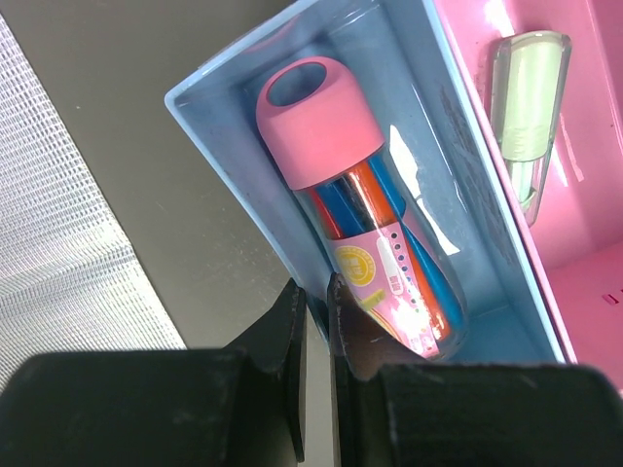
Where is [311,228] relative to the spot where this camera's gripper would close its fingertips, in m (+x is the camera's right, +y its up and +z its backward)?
(-0.003, 0.022, -0.008)

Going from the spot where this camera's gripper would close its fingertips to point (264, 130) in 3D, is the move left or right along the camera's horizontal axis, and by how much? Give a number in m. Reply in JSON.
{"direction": "left", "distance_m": 0.019}

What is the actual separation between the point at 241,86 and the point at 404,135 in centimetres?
7.3

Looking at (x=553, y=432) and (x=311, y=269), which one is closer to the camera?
(x=553, y=432)

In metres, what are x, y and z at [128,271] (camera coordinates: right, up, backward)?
(-0.103, -0.021, -0.208)

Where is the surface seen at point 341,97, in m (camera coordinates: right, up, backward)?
(0.008, 0.045, -0.127)

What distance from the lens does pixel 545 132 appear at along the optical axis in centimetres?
15.8

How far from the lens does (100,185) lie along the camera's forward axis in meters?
0.189

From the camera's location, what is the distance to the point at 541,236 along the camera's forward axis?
0.622 feet

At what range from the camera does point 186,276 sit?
0.208 metres

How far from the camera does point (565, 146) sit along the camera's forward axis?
17.2 cm

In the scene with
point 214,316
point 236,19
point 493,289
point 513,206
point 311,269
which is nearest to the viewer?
point 513,206

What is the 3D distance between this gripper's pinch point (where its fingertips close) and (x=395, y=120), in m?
0.079

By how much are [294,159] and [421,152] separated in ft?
0.225

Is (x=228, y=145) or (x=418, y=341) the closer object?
(x=228, y=145)

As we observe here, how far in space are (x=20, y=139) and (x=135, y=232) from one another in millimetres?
67

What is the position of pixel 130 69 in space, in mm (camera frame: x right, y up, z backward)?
(-82, 73, -167)

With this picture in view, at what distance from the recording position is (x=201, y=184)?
18.7cm

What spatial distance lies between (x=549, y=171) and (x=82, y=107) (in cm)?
22.0

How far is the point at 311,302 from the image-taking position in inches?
4.41

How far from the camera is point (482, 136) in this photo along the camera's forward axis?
104 millimetres

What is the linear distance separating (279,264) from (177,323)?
7.3 cm

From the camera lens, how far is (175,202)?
191mm

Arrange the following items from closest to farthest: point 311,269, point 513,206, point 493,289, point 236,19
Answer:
1. point 513,206
2. point 311,269
3. point 236,19
4. point 493,289

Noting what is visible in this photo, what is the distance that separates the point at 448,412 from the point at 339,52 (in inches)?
6.09

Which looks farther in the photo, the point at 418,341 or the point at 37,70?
the point at 37,70

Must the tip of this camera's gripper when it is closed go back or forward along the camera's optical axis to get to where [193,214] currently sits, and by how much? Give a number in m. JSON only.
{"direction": "forward", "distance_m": 0.044}
